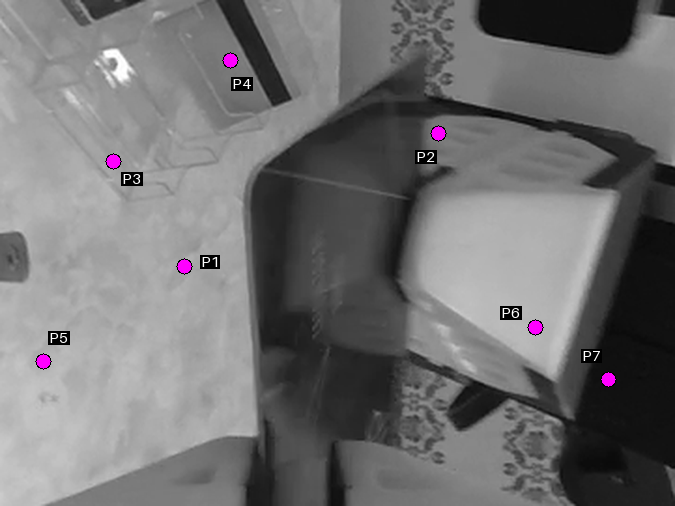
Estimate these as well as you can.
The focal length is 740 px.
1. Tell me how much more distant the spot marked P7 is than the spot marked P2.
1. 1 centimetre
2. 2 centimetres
2
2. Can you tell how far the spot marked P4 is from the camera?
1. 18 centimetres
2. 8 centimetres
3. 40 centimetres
3
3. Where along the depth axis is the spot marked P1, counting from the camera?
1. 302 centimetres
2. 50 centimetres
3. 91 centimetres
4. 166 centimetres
2
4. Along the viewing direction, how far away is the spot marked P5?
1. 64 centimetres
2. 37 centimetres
2
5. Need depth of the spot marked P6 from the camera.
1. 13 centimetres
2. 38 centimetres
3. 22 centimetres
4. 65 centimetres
1
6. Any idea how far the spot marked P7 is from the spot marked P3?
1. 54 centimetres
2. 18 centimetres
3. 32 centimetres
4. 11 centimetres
3
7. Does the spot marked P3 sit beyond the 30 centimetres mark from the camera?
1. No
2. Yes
2
